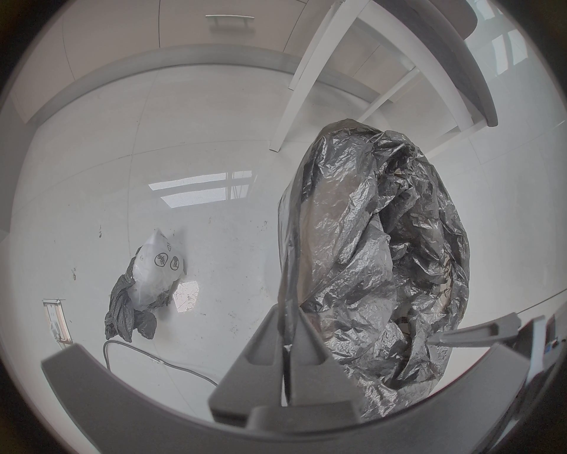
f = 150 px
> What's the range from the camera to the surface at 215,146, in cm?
roughly 33.9 centimeters
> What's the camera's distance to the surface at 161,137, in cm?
roughly 29.1 centimeters
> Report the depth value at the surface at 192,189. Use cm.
roughly 30.0 centimeters
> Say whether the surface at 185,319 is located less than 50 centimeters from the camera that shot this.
yes
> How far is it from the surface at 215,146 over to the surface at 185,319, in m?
roughly 0.399 meters
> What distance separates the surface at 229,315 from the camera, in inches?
roughly 10.7 inches
